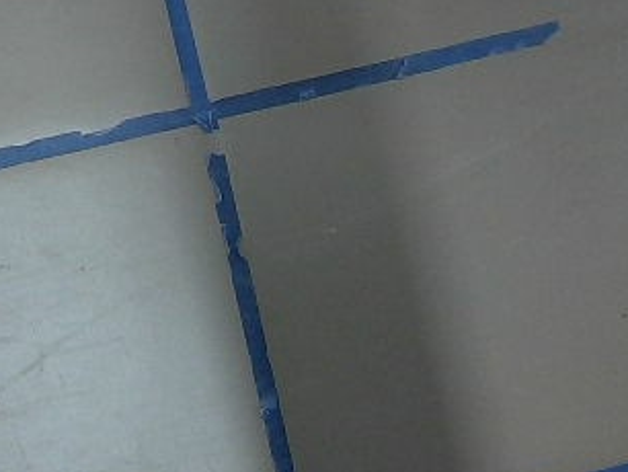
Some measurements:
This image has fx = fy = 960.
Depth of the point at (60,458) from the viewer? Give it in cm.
50.6 centimeters

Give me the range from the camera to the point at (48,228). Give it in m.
0.480 meters

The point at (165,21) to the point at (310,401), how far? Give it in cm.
21.3 centimeters

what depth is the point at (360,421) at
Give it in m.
0.525 meters

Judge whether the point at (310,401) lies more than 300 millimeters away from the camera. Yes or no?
Yes

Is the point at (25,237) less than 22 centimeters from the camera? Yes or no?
No

